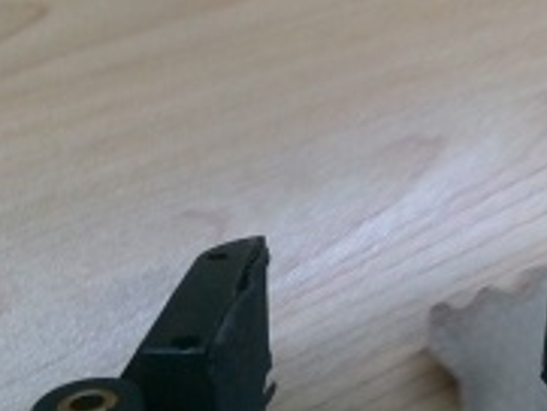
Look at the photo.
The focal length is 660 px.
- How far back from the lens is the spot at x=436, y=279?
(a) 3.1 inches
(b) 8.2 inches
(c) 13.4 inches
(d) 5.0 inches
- (d) 5.0 inches
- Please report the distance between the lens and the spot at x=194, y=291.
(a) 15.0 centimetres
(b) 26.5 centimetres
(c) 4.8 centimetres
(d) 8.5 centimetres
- (d) 8.5 centimetres
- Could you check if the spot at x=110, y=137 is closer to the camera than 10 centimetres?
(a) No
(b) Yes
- (a) No
